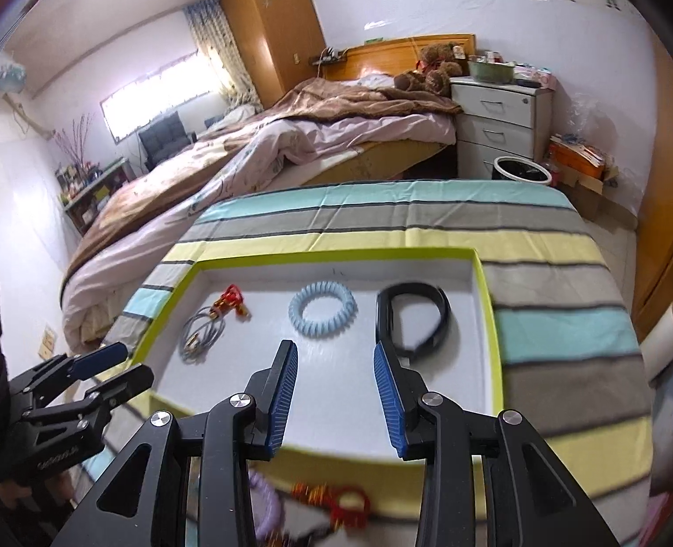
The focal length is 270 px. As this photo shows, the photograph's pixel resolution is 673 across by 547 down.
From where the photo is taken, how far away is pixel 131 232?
647 millimetres

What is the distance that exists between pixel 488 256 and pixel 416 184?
0.506 ft

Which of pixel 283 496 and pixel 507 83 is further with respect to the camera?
pixel 507 83

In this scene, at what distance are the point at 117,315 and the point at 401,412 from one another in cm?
80.6

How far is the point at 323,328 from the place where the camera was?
0.666 feet

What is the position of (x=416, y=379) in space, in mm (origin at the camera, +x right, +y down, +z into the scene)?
(28, 36, 85)

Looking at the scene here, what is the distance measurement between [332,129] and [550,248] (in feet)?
2.791

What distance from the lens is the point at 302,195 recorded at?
38.3 centimetres

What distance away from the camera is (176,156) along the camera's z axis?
162.8 cm

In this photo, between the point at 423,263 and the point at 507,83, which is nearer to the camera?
the point at 423,263

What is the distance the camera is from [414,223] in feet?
0.920

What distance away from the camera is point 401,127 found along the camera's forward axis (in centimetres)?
88.5

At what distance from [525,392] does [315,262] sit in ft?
0.641

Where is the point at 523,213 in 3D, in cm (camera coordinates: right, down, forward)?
(21.2, -6.9, 25.0)

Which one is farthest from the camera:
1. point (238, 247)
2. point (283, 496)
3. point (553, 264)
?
point (238, 247)

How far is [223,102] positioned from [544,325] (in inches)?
121.47

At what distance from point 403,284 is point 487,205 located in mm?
170

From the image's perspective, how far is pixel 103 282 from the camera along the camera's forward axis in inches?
20.46

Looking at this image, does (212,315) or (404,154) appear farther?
(404,154)

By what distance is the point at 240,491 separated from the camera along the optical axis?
0.139 feet

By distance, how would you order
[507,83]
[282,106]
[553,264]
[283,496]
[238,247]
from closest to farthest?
[283,496]
[553,264]
[238,247]
[507,83]
[282,106]

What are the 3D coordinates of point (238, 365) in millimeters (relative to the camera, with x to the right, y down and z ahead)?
(-78, 74, 199)

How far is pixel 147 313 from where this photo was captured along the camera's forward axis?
0.273 m
